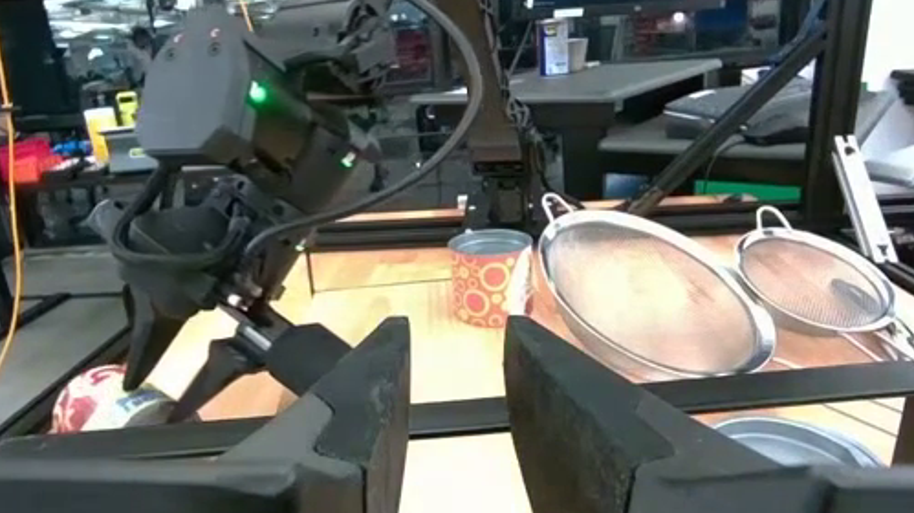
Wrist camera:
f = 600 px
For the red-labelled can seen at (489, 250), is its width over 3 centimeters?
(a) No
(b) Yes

(b)

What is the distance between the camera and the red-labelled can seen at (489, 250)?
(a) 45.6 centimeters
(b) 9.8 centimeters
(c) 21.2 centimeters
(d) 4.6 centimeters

(a)

